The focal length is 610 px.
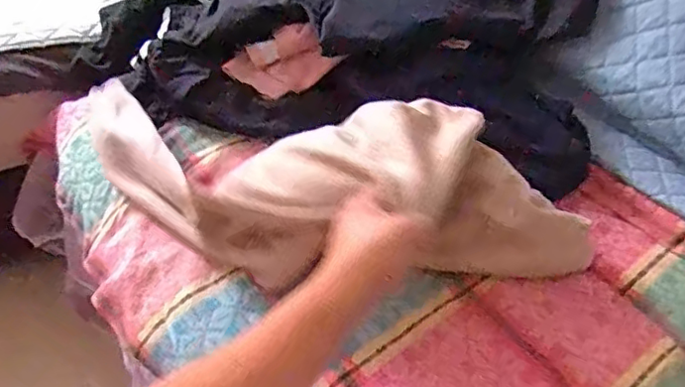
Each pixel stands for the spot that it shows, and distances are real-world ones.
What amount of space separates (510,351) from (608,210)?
24.6 cm

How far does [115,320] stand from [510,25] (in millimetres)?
599

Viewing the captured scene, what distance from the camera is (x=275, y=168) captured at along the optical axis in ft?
1.98

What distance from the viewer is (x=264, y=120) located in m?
0.76

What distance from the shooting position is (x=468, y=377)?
0.56m

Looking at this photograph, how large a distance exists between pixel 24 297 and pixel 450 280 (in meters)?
0.84

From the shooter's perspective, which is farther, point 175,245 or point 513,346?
point 175,245

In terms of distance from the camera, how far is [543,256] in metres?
0.62

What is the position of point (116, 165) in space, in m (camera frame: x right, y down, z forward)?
(-0.256, -0.032, 0.689)

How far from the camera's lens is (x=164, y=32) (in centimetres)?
90.6

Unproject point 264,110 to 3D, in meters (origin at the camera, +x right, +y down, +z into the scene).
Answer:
(-0.098, -0.103, 0.758)

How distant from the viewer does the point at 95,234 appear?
2.320ft

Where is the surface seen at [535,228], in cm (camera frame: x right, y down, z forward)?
(19.5, 3.5, 61.2)

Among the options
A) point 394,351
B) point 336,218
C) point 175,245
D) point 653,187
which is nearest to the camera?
point 336,218

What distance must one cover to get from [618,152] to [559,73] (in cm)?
12.4

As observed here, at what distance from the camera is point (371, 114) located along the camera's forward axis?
62.6 cm

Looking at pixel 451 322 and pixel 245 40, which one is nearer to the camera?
pixel 451 322

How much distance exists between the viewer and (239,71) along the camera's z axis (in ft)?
2.50

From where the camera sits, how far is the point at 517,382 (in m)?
0.56

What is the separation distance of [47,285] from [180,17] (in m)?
0.56

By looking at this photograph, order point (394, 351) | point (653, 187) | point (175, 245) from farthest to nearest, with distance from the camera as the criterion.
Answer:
point (653, 187), point (175, 245), point (394, 351)

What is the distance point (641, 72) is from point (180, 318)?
60.9 centimetres

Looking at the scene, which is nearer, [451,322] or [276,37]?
[451,322]
